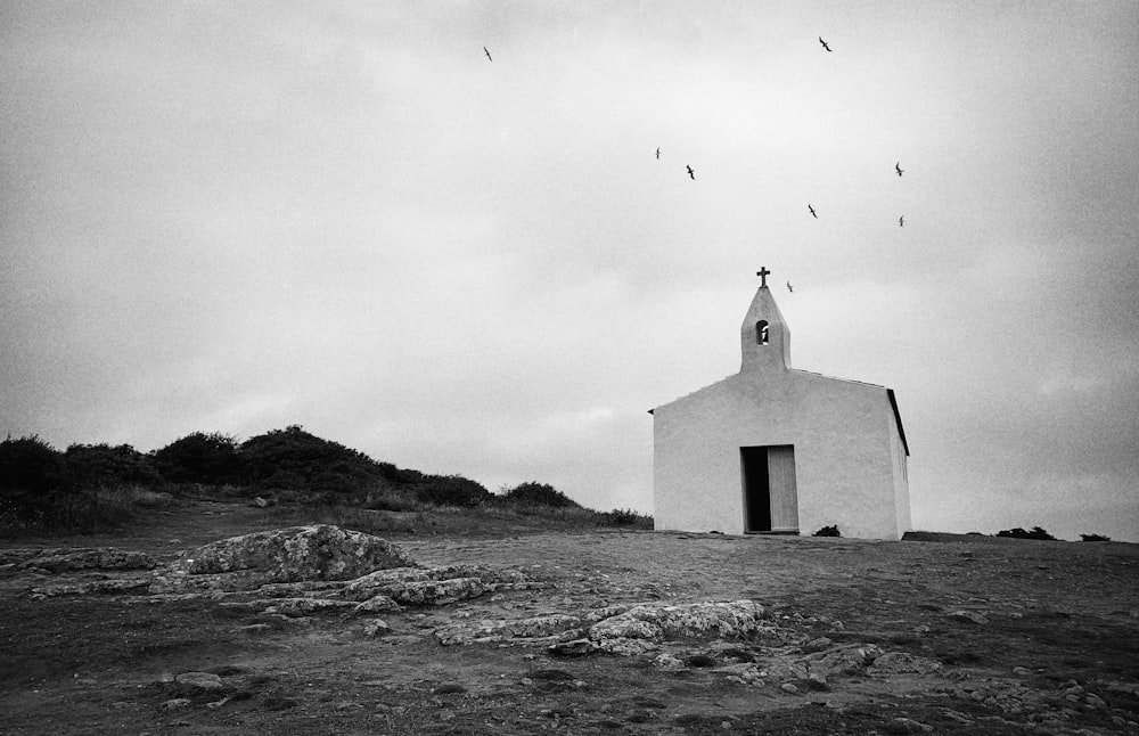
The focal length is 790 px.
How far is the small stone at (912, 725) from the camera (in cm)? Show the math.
Opposite edges: (886, 726), (932, 726)
Real span ≈ 35.2 cm
Span in the image = 932 - 886 = 46 px
Depth = focal length * real span / span in the image = 790 * 35.2 / 46 = 604.5 cm
